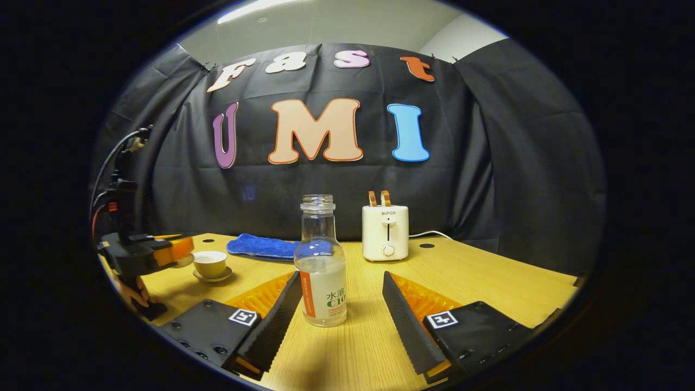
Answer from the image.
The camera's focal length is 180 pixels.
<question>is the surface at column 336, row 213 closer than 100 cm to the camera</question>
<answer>Yes.</answer>
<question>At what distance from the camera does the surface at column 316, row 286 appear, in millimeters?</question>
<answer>About 170 mm.</answer>
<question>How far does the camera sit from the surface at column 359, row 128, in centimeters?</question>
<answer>About 64.1 cm.</answer>
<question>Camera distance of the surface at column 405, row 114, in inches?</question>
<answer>About 25.5 in.</answer>
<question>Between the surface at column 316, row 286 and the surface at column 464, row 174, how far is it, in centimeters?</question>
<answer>About 79.1 cm.</answer>
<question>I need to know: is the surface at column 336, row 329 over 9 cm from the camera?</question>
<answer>Yes.</answer>
